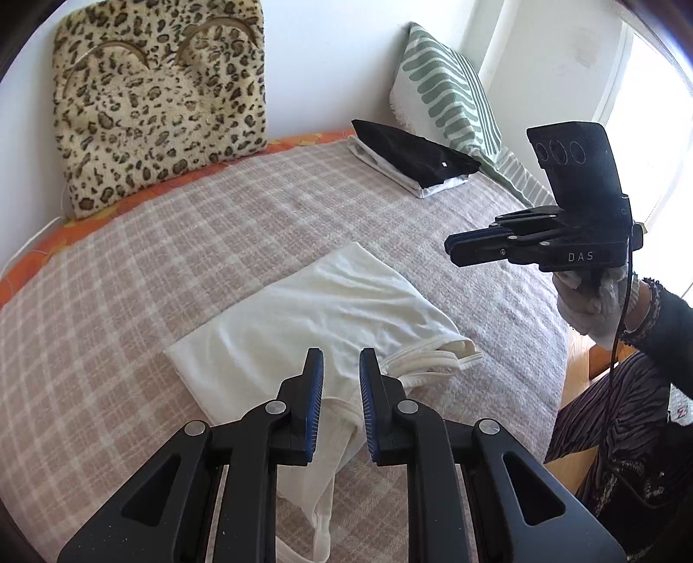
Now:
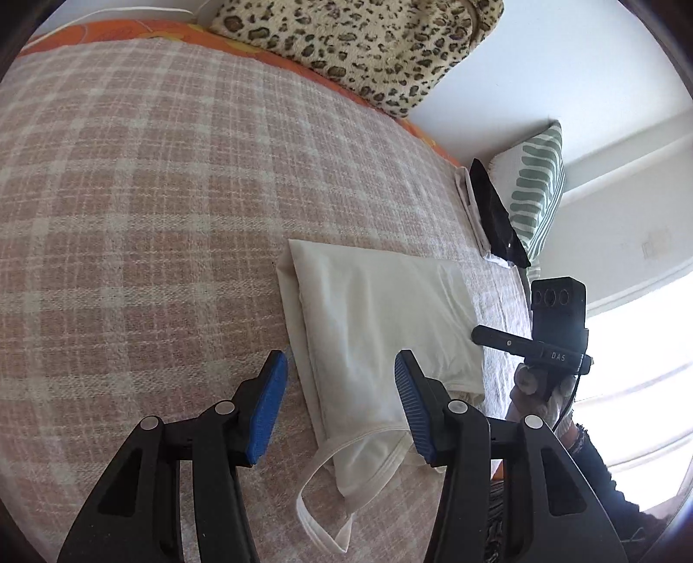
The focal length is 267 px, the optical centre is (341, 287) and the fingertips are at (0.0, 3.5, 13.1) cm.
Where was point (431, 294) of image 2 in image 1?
[312, 299]
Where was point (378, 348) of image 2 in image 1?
[257, 380]
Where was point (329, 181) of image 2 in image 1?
[198, 272]
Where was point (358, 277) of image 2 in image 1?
[218, 340]
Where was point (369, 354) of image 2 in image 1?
[256, 391]
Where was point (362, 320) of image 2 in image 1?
[237, 370]
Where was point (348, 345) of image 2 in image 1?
[230, 401]
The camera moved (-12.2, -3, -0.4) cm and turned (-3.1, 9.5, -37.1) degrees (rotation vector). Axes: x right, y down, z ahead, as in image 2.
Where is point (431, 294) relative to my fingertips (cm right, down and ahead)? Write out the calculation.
Match in image 1: (312, 299)
Lens distortion: small
Without the rotation = (312, 299) rotated by (3.1, -9.5, 37.1) degrees = (272, 251)
Shift in x = 272 − 431 = -159 px
Pixels from centre = 272 − 341 = -69 px
Depth = (focal length × move right − pixels from centre × move ahead) / shift = (267 × (-12.2) − (-69) × (-0.4)) / (-159) = (-3257.4 − 27.6) / (-159) = -3285 / (-159) = 20.7 cm
Right of the camera ≈ 7.2 cm
Down from the camera ≈ 0.6 cm
From the fingertips = (right, down, depth) − fingertips = (7.2, 0.6, 20.7) − (0.0, 3.5, 13.1) = (7.2, -2.9, 7.6) cm
Is that point where the fingertips would close? no
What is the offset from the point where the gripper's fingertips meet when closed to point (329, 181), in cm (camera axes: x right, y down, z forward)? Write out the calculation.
Match in image 1: (198, 272)
Lens distortion: too large to triangulate
Depth ≈ 20.8 cm
Right of the camera ≈ -1.0 cm
Down from the camera ≈ -8.7 cm
From the fingertips = (right, down, depth) − fingertips = (-1.0, -8.7, 20.8) − (0.0, 3.5, 13.1) = (-1.0, -12.2, 7.7) cm
Is that point where the fingertips would close? no
